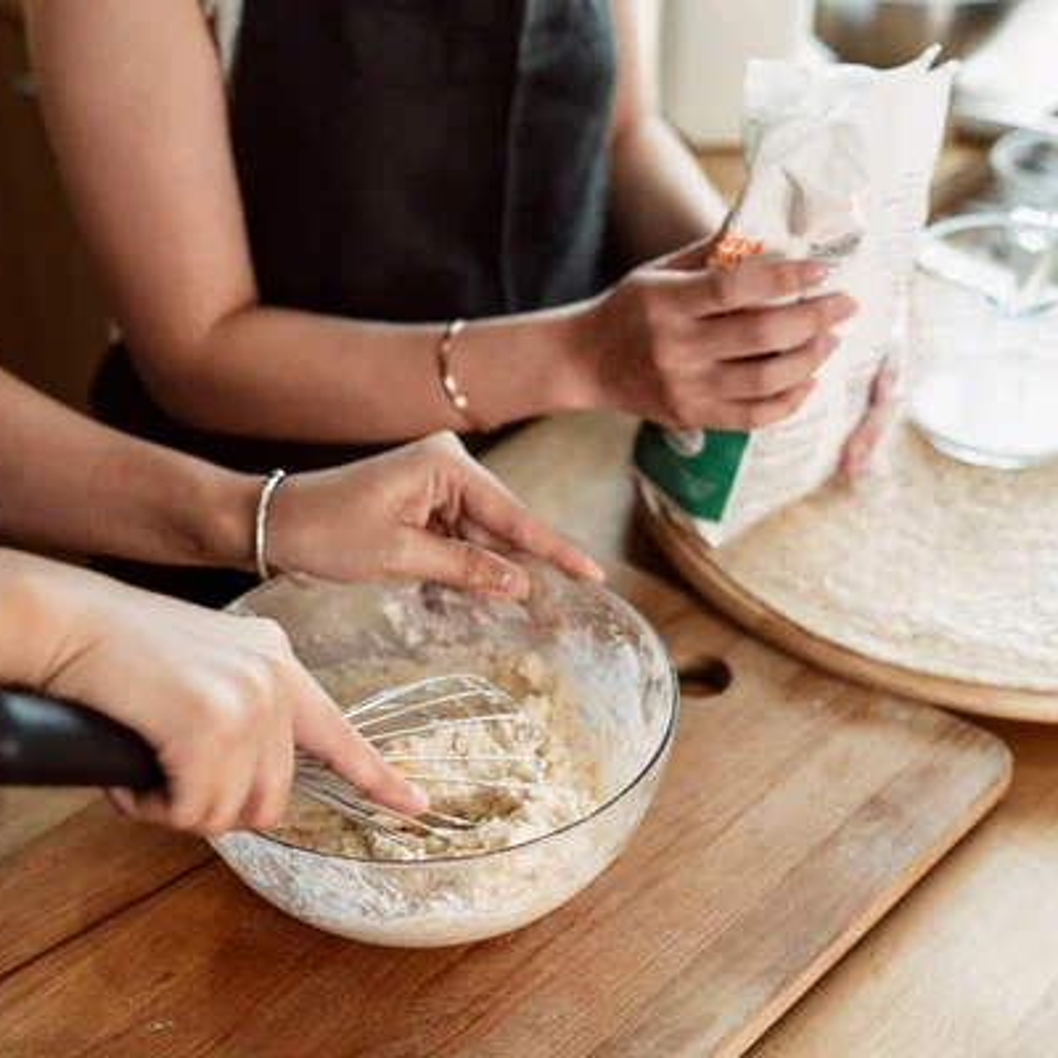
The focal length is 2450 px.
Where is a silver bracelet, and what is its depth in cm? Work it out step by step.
Location: (263, 522)
Edge pixels: (257, 577), (273, 472)
Size in the image = √((273 - 257)² + (577 - 472)²) = 106 px
Real size ≈ 5.3 cm
Depth = focal length · real size / size in the image = 2450 · 5.3 / 106 = 122.5 cm
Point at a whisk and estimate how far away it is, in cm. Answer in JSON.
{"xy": [136, 765], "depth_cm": 97.2}
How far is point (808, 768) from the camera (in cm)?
115.9
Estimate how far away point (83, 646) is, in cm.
97.6
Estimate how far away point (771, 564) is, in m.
1.266
